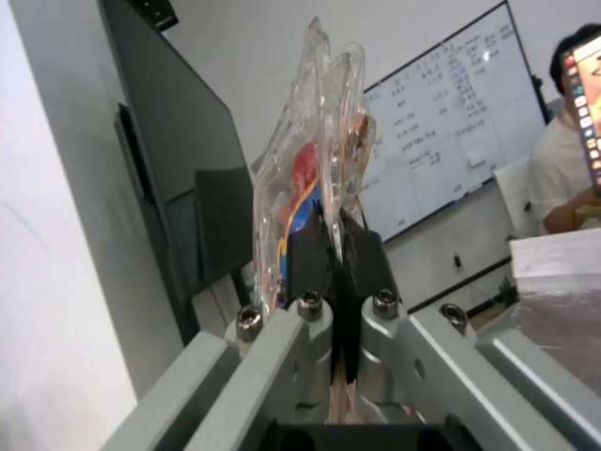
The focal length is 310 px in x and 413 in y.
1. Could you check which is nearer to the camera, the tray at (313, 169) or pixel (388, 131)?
It looks like the tray at (313, 169) is nearer.
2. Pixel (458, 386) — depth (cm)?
Maybe 6.3 cm.
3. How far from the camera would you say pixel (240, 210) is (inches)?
Roughly 48.6 in from the viewpoint.
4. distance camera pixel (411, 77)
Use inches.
About 112.4 in.
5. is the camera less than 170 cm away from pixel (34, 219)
yes
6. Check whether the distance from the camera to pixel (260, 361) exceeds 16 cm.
no
